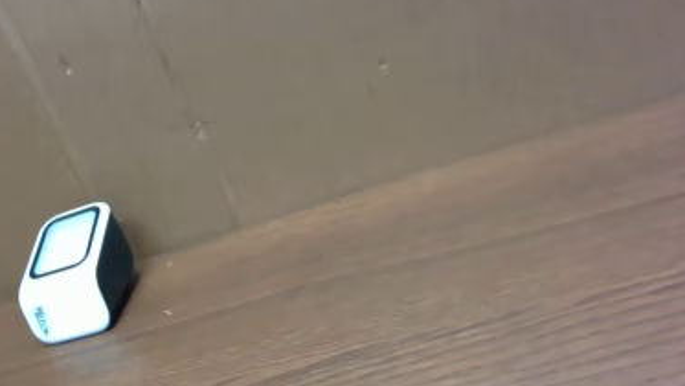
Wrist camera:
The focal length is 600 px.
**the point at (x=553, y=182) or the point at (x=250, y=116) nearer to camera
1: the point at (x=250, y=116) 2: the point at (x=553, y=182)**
2

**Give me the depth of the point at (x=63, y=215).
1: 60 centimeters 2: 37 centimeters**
1

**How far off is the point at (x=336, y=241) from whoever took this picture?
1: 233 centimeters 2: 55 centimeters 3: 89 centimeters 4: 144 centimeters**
2

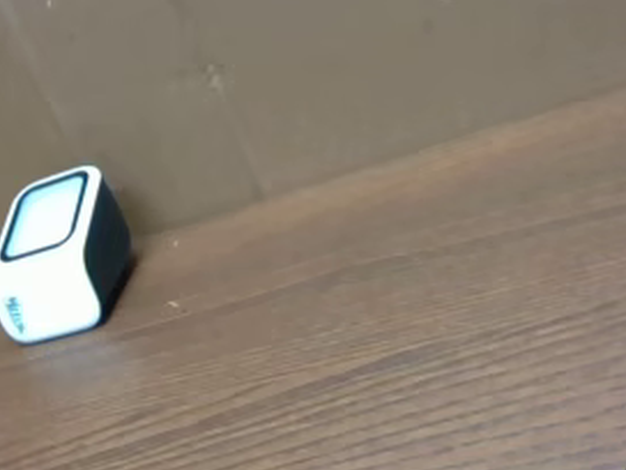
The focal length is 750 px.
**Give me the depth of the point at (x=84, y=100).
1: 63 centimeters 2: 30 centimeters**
1

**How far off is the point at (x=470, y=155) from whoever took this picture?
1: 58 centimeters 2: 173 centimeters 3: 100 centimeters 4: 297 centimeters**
1

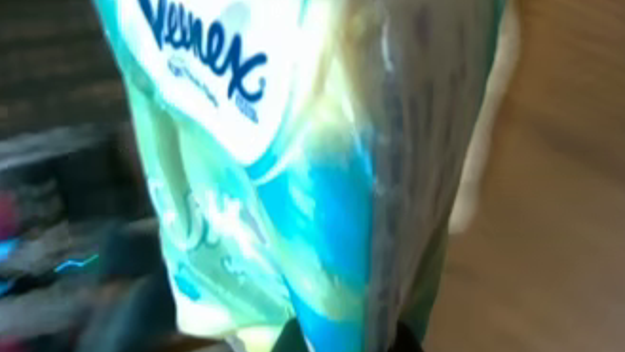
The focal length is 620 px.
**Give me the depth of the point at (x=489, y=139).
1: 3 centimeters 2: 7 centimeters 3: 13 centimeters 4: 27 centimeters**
4

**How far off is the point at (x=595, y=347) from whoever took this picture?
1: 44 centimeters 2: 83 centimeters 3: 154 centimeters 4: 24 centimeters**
4

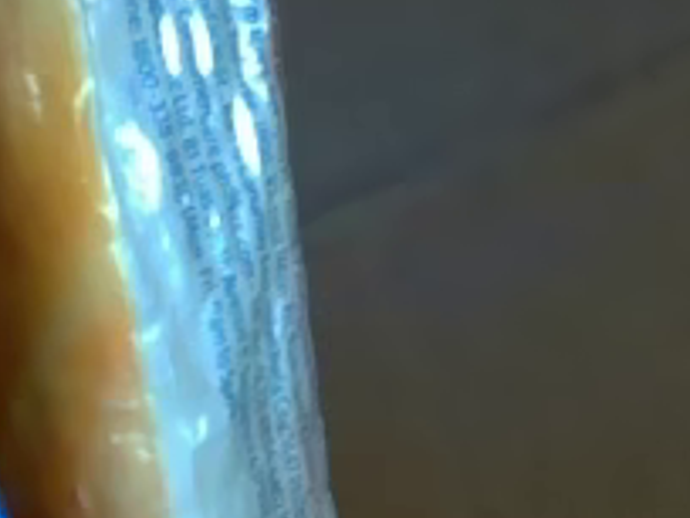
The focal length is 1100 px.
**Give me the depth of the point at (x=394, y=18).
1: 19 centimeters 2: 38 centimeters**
1

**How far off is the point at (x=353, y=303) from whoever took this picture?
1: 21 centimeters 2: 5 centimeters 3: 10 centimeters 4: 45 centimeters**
1

